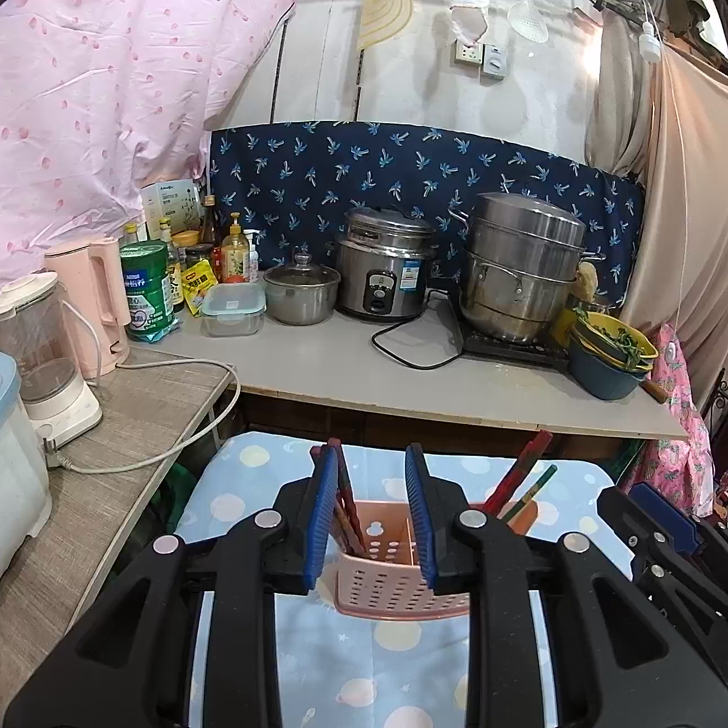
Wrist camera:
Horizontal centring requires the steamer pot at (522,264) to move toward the left.
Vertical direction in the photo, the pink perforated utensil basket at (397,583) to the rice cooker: up.
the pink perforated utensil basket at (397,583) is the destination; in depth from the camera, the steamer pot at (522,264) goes closer
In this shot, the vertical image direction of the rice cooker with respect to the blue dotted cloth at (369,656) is up.
